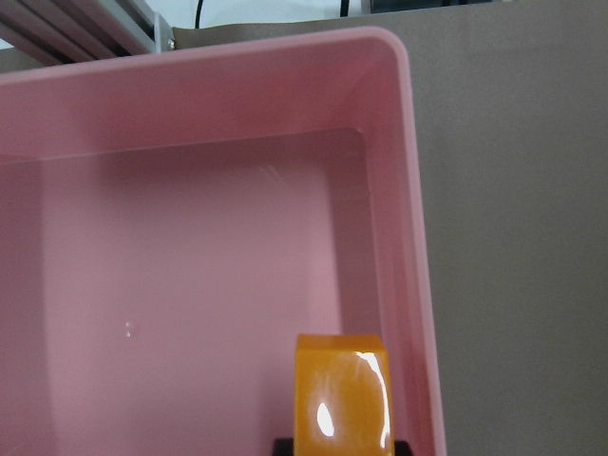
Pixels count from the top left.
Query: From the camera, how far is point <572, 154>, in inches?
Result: 9.9 in
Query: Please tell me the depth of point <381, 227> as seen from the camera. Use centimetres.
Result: 25.0 cm
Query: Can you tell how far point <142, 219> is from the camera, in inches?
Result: 10.7 in
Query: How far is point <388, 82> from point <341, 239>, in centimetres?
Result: 10.6 cm
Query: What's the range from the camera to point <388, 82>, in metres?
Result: 0.178 m
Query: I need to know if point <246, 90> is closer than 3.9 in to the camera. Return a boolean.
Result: false
